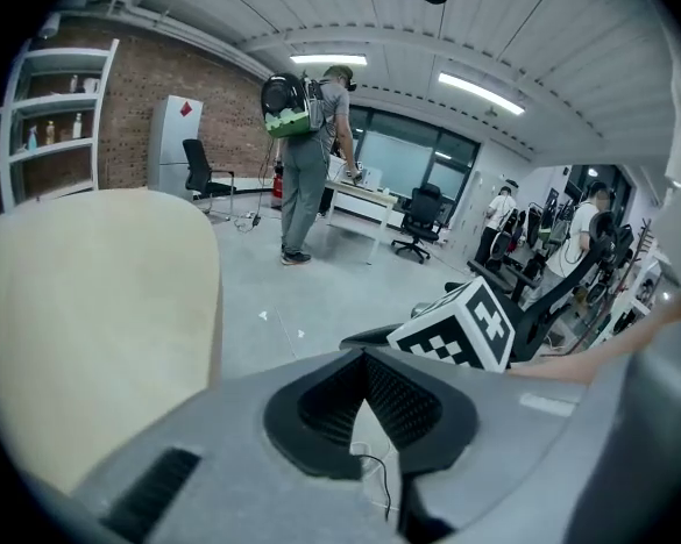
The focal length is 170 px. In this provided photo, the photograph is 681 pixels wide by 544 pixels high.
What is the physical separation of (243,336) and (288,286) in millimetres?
521

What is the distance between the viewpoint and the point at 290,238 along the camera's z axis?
152.0cm

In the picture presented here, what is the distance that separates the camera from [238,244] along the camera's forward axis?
1648 mm

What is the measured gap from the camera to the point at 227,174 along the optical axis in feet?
9.64

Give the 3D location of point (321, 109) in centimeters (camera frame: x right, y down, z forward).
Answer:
(-16.0, -114.5, 97.2)

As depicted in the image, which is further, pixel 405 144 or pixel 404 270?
pixel 405 144

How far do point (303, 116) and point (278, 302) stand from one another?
1.21 metres

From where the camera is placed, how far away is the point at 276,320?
3.396 feet

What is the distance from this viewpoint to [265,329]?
959 mm

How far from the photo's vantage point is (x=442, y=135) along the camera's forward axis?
112.11 inches

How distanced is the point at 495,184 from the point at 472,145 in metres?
1.20

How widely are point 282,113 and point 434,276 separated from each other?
233.0 centimetres

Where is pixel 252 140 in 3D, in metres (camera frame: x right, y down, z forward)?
(-1.949, -2.769, 3.030)

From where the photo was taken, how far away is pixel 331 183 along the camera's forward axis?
1.66 m

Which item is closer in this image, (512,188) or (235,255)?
(235,255)

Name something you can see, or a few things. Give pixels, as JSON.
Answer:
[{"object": "thin cable", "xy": [384, 481]}, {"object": "white cabinet", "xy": [176, 144]}]

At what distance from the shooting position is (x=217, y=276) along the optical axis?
168 mm
